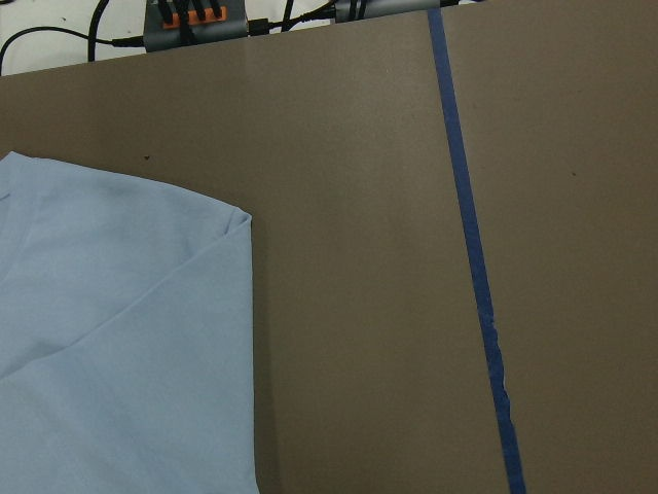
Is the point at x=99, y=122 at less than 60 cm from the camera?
Yes
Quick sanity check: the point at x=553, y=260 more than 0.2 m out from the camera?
Yes
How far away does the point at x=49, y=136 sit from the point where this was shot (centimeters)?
Maybe 34.2 cm.
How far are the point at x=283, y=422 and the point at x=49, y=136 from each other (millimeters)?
They're about 261 mm apart.
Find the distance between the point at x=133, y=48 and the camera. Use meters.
Estimated at 0.434 m.
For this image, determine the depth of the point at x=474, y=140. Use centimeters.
33.4 cm or so.
